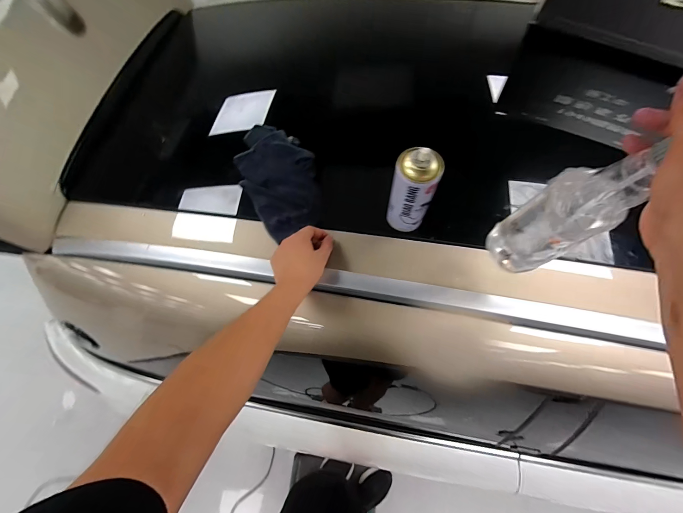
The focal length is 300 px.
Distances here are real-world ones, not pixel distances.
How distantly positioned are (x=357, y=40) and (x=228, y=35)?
659 millimetres

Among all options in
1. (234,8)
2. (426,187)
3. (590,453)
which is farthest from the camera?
(234,8)

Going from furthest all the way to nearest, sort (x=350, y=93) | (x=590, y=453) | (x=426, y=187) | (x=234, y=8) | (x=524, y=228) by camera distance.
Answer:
1. (x=350, y=93)
2. (x=234, y=8)
3. (x=590, y=453)
4. (x=426, y=187)
5. (x=524, y=228)

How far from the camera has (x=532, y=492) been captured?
39.83 inches

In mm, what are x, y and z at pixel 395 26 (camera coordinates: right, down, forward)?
(266, -1133, 1476)

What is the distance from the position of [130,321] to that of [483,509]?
2.424 meters

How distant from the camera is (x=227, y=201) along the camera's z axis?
1.618 m

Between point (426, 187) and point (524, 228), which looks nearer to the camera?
point (524, 228)

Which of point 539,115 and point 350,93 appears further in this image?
point 350,93

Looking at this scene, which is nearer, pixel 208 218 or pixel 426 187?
pixel 426 187

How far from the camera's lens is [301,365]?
1.349 metres

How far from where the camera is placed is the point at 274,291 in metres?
0.438

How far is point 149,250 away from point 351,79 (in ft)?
5.390

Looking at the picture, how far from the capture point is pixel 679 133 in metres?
0.217

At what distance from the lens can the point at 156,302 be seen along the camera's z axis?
1645 mm

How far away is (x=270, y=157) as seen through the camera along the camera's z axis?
24.02 inches

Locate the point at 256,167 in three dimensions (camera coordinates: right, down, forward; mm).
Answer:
(-173, -182, 615)

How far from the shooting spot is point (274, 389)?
1.316 meters

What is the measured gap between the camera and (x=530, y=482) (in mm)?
1008

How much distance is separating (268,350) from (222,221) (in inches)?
54.05

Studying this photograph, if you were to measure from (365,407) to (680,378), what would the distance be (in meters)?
1.254

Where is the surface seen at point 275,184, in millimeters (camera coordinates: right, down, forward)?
(-133, -147, 608)

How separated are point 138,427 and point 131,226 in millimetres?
945
